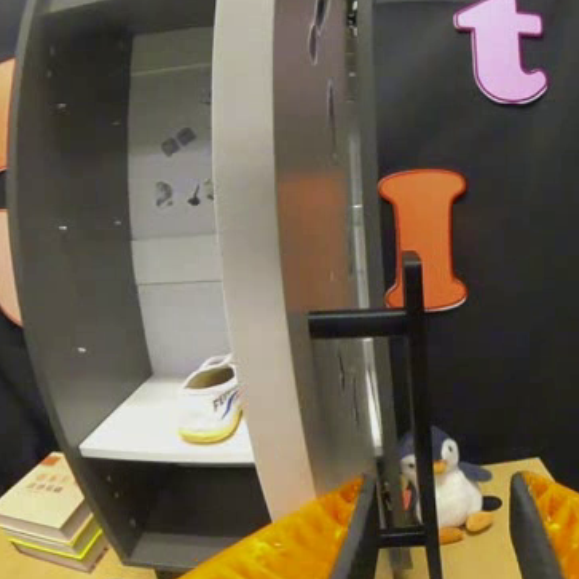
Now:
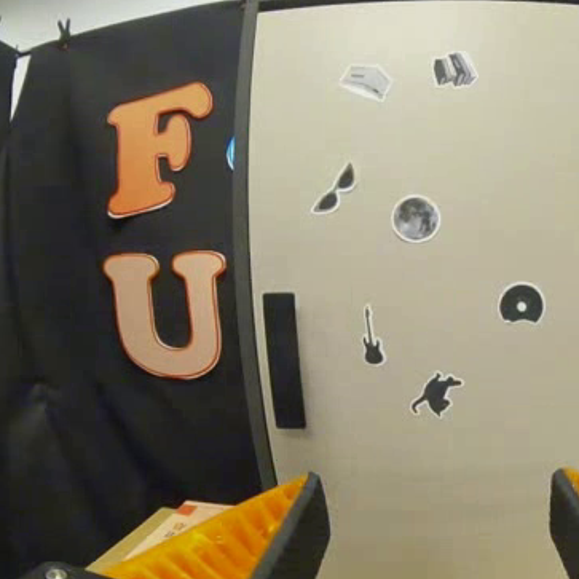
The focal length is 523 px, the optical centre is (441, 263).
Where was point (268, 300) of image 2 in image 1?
moved
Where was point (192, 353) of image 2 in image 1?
hidden
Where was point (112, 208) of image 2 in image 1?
out of view
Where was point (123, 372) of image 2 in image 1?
out of view
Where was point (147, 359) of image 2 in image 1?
[7, 319]
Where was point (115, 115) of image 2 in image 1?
out of view
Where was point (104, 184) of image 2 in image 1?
out of view
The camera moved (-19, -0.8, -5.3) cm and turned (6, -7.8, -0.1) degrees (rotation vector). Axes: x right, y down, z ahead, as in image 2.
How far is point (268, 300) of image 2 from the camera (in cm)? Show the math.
In image 1: it moved, so can't triangulate
Depth by eye ≈ 44.3 cm
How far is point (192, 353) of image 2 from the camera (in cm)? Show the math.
In image 1: hidden, so can't triangulate
Depth by eye ≈ 103.0 cm
